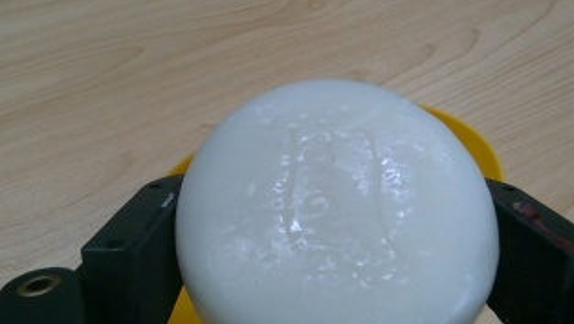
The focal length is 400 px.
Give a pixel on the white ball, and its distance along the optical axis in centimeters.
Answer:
(336, 233), 7.0 centimeters

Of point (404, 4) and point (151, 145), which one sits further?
point (404, 4)

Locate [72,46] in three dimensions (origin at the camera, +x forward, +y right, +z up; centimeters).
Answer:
(21.3, -11.4, 6.1)

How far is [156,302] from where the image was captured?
0.073 metres

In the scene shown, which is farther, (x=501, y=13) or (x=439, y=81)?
(x=501, y=13)

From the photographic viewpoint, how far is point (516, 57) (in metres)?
0.235

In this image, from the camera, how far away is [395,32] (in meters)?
0.237

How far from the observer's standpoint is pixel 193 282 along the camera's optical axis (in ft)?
0.233

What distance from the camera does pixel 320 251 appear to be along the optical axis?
0.069 m

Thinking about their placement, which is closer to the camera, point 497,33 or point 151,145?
point 151,145

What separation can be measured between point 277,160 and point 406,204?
0.025m

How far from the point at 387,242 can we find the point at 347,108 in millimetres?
29

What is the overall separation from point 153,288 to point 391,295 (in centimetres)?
4.3

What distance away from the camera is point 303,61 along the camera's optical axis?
0.221 m

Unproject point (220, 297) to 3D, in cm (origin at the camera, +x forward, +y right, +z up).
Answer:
(6.7, -1.1, -2.3)

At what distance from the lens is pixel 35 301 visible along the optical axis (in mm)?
60

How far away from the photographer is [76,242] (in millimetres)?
165
